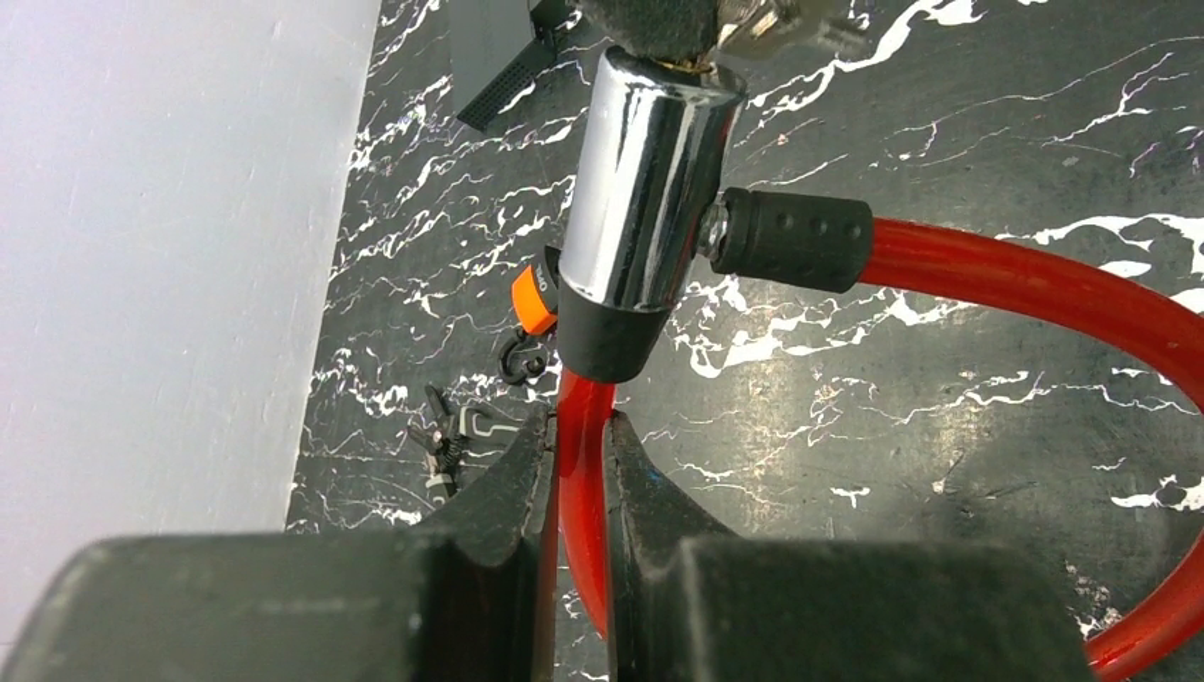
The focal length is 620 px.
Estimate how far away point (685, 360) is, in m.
0.334
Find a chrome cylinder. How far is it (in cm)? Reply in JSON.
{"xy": [662, 110], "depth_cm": 9.7}
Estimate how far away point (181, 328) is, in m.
0.584
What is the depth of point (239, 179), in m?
0.636
